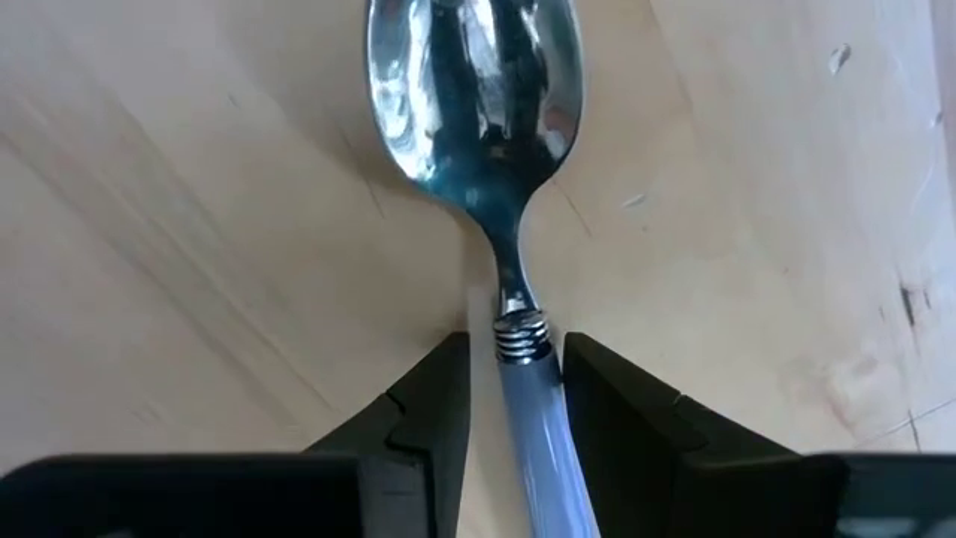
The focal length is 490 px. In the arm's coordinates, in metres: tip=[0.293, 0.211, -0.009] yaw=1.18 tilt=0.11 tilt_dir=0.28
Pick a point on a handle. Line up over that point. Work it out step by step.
Handle: pixel (548, 468)
Going straight down, the gripper lands at: (526, 357)
Error right in the picture ≈ 0.006 m
Error up in the picture ≈ -0.031 m
Picture right, in the arm's axes = (cos(yaw), sin(yaw)) = (cos(1.18), sin(1.18)) = (0.381, 0.925)
Picture up, in the arm's axes = (-sin(yaw), cos(yaw)) = (-0.925, 0.381)
Move = error right * picture right + error up * picture up = 0.006 * (0.381, 0.925) + (-0.031) * (-0.925, 0.381) = (0.031, -0.006) m
Target = tip + move = (0.293, 0.211) + (0.031, -0.006) = (0.324, 0.205) m
Length of the move = sqrt(0.031^2 + (-0.006)^2) = 0.032 m
Lined up before the move (within 0.02 m)? 0.032 >= 0.02, so no
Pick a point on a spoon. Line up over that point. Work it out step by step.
Spoon: pixel (475, 81)
Going straight down, the gripper lands at: (526, 357)
Error right in the picture ≈ -0.011 m
Error up in the picture ≈ 0.058 m
Picture right, in the arm's axes = (cos(yaw), sin(yaw)) = (cos(1.18), sin(1.18)) = (0.381, 0.925)
Picture up, in the arm's axes = (-sin(yaw), cos(yaw)) = (-0.925, 0.381)
Move = error right * picture right + error up * picture up = -0.011 * (0.381, 0.925) + 0.058 * (-0.925, 0.381) = (-0.058, 0.012) m
Target = tip + move = (0.293, 0.211) + (-0.058, 0.012) = (0.235, 0.223) m
Length of the move = sqrt((-0.058)^2 + 0.012^2) = 0.059 m
Lined up before the move (within 0.02 m)? 0.059 >= 0.02, so no
